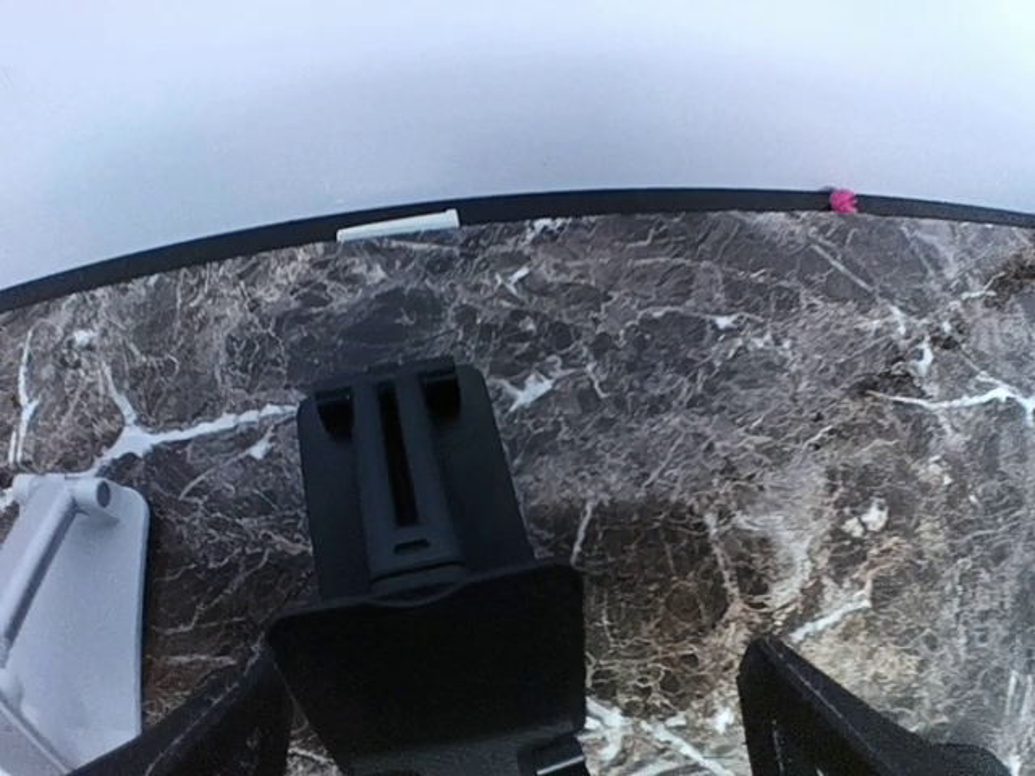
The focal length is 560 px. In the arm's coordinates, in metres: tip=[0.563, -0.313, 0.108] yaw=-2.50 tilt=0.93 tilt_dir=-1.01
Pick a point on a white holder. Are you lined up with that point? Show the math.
White holder: pixel (73, 553)
Going straight down, the gripper lands at: (504, 681)
Error right in the image ≈ -0.154 m
Error up in the image ≈ 0.026 m
Image right, in the arm's axes = (cos(yaw), sin(yaw)) = (cos(-2.50), sin(-2.50)) = (-0.801, -0.598)
Image up, in the arm's axes = (-sin(yaw), cos(yaw)) = (0.598, -0.801)
Move = error right × image right + error up × image up = -0.154 × (-0.801, -0.598) + 0.026 × (0.598, -0.801) = (0.139, 0.071) m
Goal = tip + move = (0.563, -0.313) + (0.139, 0.071) = (0.702, -0.242) m
Length of the move = √(0.139² + 0.071²) = 0.156 m
Lined up (within 0.02 m)? 0.156 ≥ 0.02, so no
